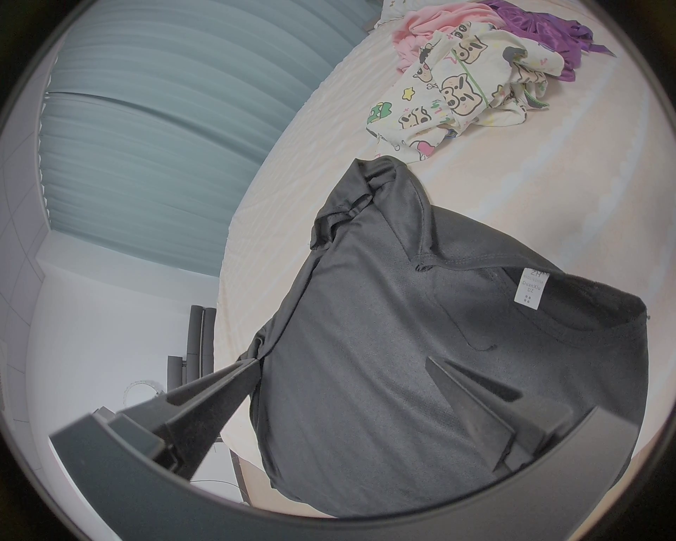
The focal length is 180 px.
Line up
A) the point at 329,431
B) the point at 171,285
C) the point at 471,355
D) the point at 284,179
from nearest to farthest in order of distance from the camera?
the point at 471,355 → the point at 329,431 → the point at 284,179 → the point at 171,285

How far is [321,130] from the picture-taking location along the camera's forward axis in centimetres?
44.9

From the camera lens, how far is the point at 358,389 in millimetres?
183

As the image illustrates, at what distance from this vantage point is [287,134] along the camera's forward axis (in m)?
0.765

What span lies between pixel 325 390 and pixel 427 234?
0.225 metres

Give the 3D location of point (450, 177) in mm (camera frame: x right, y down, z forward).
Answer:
(121, -100, 163)

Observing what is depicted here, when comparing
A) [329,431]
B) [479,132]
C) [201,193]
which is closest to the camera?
[479,132]

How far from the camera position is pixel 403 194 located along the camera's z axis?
0.611ft

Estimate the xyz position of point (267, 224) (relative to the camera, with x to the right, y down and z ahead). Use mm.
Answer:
(-221, -145, 548)

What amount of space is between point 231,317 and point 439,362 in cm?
74.5

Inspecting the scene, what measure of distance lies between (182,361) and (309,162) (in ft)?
7.553

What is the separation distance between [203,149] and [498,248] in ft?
5.642

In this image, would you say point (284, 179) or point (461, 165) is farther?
point (284, 179)

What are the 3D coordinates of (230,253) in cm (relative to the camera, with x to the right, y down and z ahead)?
(-61.1, -10.0, 95.4)

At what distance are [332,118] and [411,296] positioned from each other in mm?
530

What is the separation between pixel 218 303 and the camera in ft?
2.851

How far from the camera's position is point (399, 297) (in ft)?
0.585

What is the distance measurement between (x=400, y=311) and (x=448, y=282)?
0.055 meters

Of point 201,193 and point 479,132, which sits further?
point 201,193

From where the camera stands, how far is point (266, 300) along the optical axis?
0.418 metres

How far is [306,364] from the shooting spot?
25.6 centimetres

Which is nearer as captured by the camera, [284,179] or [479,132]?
[479,132]

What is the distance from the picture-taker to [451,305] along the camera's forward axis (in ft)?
0.460
